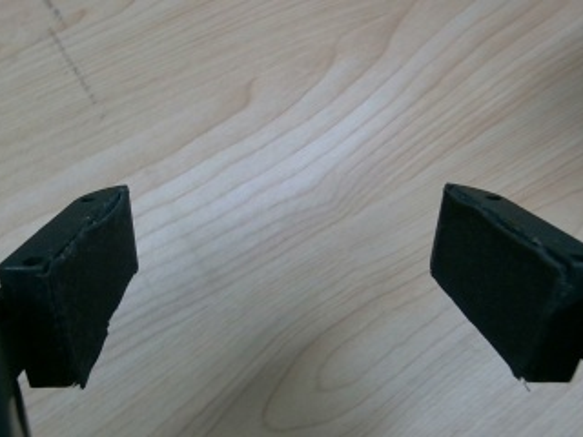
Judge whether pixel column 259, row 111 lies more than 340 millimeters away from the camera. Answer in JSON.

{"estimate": false}

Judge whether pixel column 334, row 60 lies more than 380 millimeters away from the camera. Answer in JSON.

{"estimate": false}

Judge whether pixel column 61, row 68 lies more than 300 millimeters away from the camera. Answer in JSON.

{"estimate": false}

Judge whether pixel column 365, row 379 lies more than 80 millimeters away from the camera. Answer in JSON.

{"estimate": true}

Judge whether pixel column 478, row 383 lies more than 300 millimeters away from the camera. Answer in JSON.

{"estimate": false}

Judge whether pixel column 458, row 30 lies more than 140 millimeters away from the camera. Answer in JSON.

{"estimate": true}

